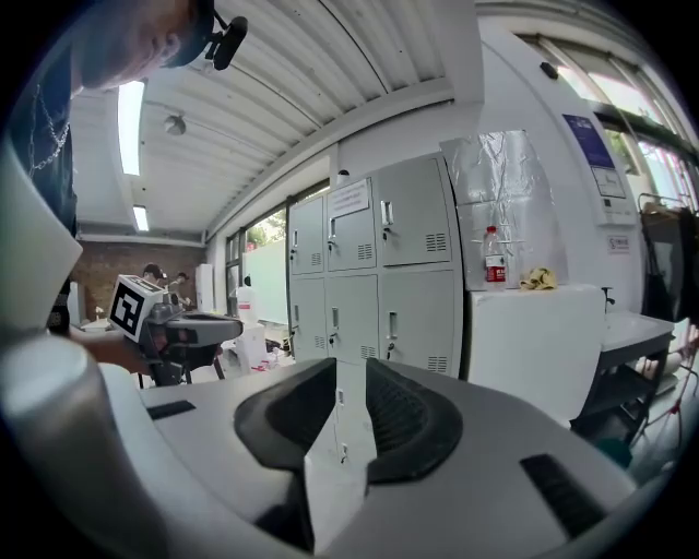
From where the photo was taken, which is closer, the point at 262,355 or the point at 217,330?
the point at 217,330

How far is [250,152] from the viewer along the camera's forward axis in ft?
5.135

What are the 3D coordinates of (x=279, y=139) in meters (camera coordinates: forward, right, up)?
(1.461, -0.820, 1.598)

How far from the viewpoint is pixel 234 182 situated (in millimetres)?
2108

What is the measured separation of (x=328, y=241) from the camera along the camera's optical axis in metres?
0.813

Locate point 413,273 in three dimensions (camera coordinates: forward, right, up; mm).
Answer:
(598, 235, 20)

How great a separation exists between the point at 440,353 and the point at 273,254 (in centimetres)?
260.5

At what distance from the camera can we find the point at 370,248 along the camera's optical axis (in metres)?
0.700

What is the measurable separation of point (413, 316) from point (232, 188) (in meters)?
3.262

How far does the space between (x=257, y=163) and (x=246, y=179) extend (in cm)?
47.5

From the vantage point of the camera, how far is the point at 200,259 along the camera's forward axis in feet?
12.265

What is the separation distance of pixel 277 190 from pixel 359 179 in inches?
72.23

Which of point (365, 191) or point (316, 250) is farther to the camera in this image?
point (316, 250)

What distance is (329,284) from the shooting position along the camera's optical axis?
82.6cm

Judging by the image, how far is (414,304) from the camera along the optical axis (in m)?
0.594

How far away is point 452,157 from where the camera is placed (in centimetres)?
55.8

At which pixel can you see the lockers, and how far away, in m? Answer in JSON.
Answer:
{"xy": [371, 273], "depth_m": 0.696}

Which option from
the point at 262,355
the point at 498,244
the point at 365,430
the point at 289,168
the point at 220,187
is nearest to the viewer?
the point at 498,244
